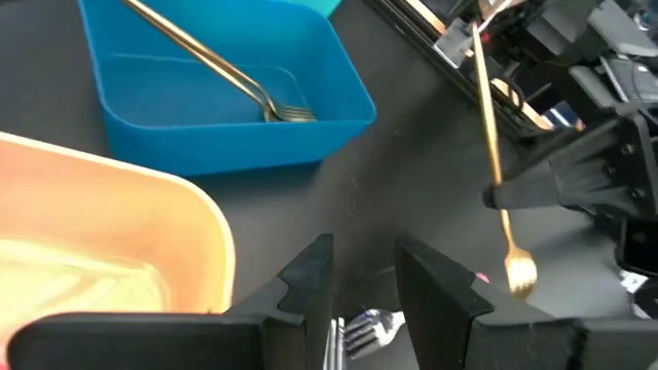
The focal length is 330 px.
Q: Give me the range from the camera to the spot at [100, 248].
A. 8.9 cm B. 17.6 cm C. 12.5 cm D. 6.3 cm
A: B
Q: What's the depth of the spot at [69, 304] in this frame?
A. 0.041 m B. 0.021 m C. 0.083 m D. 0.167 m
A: D
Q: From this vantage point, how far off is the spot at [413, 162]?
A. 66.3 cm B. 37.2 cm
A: B
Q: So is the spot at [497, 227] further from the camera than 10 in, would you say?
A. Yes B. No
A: A
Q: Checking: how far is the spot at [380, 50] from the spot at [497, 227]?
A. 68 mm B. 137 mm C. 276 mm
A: C
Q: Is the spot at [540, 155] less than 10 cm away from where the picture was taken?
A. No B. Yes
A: A
